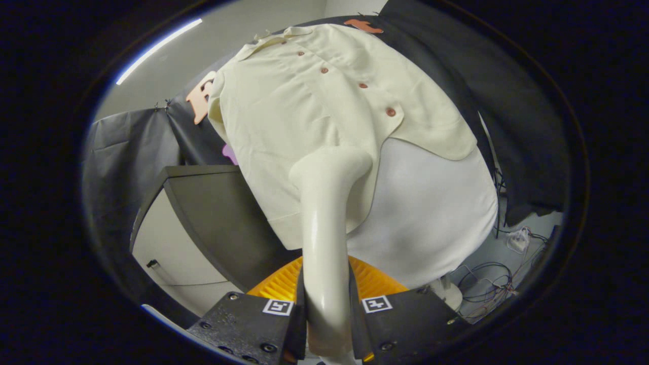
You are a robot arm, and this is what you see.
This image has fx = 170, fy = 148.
Operator: dist the dark desk seen at (213, 213) to the white mannequin torso seen at (431, 213)?
Robot: about 304 millimeters
Operator: The dark desk seen at (213, 213) and the white mannequin torso seen at (431, 213): which of them is farther from the lens?
Robot: the white mannequin torso
Operator: distance camera the spot at pixel (411, 238)
Robot: about 227 millimeters
Operator: If you stretched a string from the spot at pixel (207, 90) straight to the spot at pixel (411, 238), how long would it be?
Robot: about 1070 millimeters
Operator: Straight-line distance, the spot at pixel (284, 149) to the cream shirt seen at (315, 116)?
Robot: about 75 millimeters
